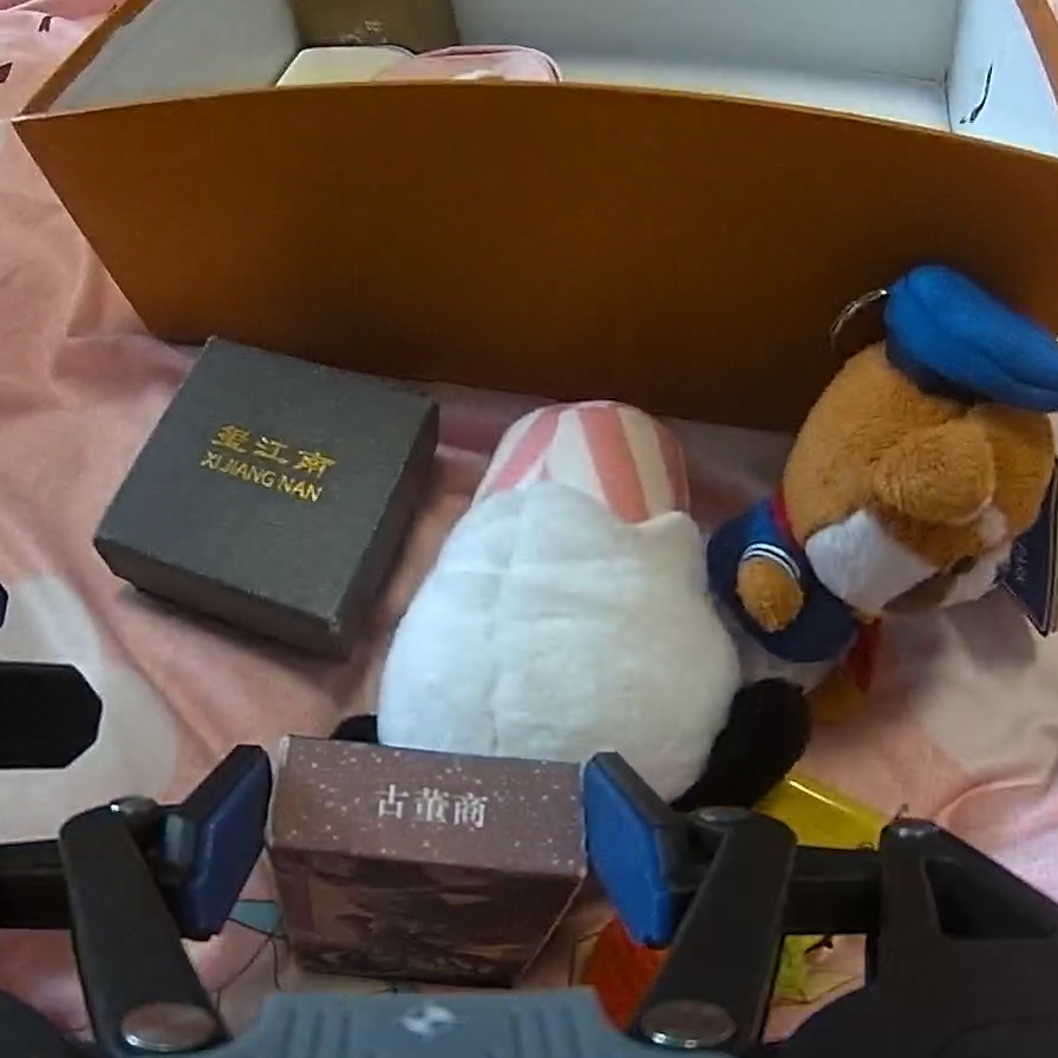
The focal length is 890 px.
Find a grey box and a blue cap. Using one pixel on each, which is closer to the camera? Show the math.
Grey box: at (269, 498), depth ≈ 23.0 cm
Blue cap: at (977, 338), depth ≈ 15.1 cm
Comparison: 15.1 < 23.0
Answer: blue cap
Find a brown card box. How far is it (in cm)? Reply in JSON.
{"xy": [432, 863], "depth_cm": 13.3}
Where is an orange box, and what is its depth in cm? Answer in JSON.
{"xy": [563, 236], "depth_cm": 21.2}
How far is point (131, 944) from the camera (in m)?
0.07
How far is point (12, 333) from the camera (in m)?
0.30
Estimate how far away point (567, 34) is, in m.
0.37
